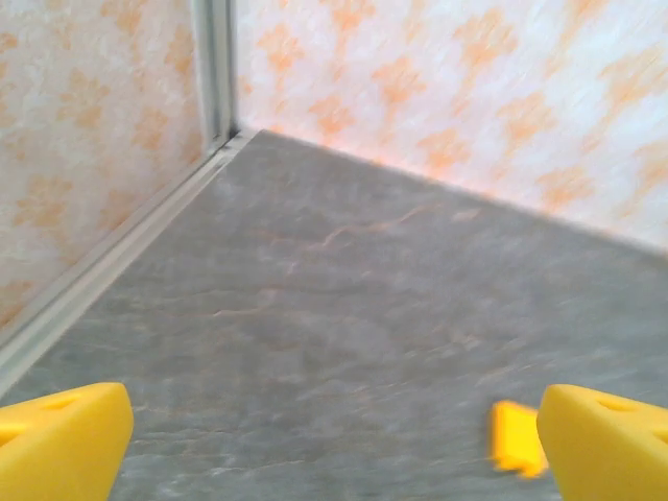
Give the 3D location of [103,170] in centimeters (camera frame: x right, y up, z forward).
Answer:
(-21.8, 7.8, 39.6)

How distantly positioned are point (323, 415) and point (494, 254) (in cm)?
25.0

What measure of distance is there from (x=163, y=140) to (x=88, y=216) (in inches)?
4.95

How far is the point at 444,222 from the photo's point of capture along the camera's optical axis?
450 millimetres

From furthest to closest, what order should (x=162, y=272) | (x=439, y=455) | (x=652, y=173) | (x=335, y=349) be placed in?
1. (x=652, y=173)
2. (x=162, y=272)
3. (x=335, y=349)
4. (x=439, y=455)

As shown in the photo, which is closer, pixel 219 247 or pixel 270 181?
pixel 219 247

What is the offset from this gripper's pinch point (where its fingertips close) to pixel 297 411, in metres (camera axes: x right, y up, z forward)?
(-0.023, -0.077, 0.192)

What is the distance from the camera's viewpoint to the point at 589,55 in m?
0.38

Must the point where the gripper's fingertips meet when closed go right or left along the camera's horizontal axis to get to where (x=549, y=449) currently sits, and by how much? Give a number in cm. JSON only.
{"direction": "right", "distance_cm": 4.8}

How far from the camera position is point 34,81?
303mm

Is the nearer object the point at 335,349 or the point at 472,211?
the point at 335,349

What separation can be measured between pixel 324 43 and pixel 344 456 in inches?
16.21

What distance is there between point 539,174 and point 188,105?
41.8 centimetres

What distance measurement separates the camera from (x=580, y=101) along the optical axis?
1.327 feet

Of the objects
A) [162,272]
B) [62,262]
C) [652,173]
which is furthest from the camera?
[652,173]

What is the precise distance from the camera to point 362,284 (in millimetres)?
374

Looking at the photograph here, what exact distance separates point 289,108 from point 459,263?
0.29 m

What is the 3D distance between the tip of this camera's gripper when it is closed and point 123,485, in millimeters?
219

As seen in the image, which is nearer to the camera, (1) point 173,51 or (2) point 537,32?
(2) point 537,32

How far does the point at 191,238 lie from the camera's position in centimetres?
38.6

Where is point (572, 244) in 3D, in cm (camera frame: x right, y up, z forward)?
(27.0, 0.7, 45.2)

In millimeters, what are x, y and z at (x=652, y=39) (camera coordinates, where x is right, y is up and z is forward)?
(283, 186, 357)

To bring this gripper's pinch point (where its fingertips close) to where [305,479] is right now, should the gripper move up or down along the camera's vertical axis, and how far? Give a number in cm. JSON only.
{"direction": "down", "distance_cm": 10.8}

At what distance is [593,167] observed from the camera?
17.29 inches

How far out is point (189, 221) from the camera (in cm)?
40.1

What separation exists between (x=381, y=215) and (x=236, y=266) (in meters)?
0.17

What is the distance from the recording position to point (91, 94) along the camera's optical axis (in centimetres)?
35.3
